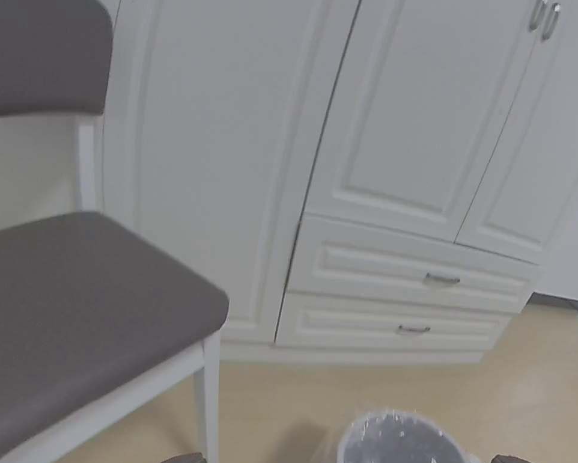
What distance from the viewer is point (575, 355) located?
45.17 inches

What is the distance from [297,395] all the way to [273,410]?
0.273 feet

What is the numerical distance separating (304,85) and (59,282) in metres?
0.487

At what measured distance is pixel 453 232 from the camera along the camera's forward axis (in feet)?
2.342

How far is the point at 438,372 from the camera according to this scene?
890 millimetres

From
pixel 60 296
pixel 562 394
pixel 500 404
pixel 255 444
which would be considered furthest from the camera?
pixel 562 394

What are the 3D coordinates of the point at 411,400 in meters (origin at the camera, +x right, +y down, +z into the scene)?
(0.349, 0.480, 0.762)

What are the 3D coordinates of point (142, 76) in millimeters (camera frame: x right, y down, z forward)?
(-259, -278, 526)

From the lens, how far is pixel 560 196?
0.701 metres

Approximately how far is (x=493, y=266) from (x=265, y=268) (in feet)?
2.042

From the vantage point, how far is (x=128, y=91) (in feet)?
1.743

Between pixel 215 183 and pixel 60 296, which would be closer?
pixel 60 296

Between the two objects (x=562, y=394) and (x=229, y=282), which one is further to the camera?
(x=562, y=394)

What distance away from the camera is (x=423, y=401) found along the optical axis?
0.758 meters

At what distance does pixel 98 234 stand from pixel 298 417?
585 mm

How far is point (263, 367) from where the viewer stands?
2.661 ft

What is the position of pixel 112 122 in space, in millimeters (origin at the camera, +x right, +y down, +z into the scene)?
(-321, -207, 547)

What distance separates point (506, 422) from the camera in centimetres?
69.5

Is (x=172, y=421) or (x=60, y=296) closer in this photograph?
(x=60, y=296)

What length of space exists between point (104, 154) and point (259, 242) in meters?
0.352

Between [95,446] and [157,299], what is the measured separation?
48.0 cm

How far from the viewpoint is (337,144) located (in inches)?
24.07

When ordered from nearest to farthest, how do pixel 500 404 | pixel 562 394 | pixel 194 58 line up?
pixel 194 58, pixel 500 404, pixel 562 394
